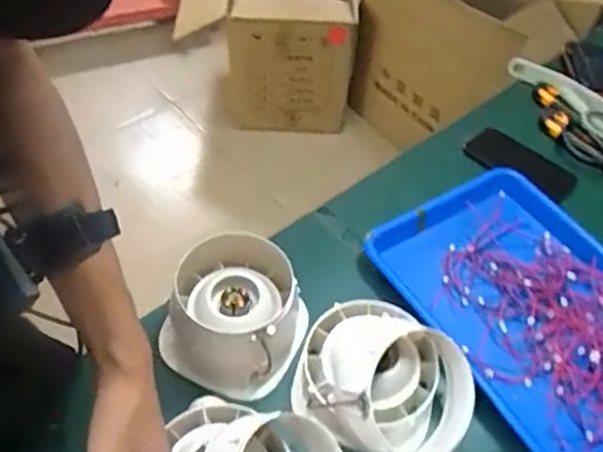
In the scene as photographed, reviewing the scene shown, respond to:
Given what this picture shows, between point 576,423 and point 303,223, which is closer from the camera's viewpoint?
point 576,423

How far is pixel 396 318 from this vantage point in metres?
0.62

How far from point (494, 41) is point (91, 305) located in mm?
1211

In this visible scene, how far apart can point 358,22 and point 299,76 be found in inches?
8.57

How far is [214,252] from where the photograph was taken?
2.094 ft

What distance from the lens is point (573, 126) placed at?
0.88 m

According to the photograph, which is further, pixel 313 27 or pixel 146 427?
pixel 313 27

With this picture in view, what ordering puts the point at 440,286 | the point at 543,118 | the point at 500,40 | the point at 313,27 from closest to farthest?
the point at 440,286 → the point at 543,118 → the point at 500,40 → the point at 313,27

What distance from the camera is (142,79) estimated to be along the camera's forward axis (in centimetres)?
200.8

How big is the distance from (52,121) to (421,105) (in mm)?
1424

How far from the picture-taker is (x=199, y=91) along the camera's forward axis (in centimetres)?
193.1

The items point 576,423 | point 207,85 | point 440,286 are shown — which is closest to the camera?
point 576,423

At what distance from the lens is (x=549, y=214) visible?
30.50 inches

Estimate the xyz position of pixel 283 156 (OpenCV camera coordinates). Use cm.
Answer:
(-5.2, -20.6, 183.9)

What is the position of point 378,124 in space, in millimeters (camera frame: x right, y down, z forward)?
(238, -313, 1908)

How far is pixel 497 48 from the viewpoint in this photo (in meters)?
1.39

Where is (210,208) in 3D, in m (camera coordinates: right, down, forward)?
(-0.273, -0.053, 1.870)

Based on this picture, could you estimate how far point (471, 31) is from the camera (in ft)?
4.64

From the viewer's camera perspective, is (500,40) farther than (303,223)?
Yes

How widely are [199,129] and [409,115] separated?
0.65 m

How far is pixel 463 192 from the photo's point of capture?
30.79 inches

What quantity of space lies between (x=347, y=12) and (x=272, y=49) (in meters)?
0.23

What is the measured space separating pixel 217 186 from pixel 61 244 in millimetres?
1457
